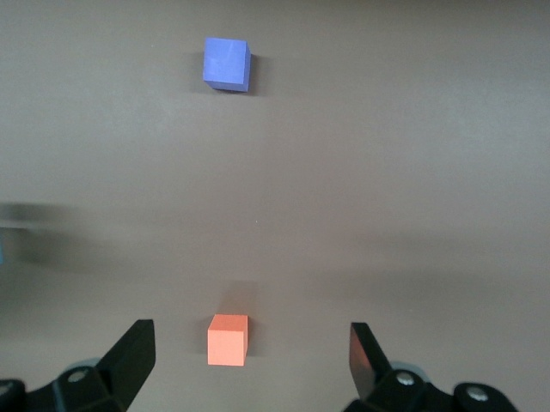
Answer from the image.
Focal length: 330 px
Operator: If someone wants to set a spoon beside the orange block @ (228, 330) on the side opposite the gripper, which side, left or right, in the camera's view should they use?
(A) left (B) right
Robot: A
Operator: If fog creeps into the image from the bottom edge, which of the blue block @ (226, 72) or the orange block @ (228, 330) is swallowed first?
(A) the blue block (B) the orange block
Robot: B
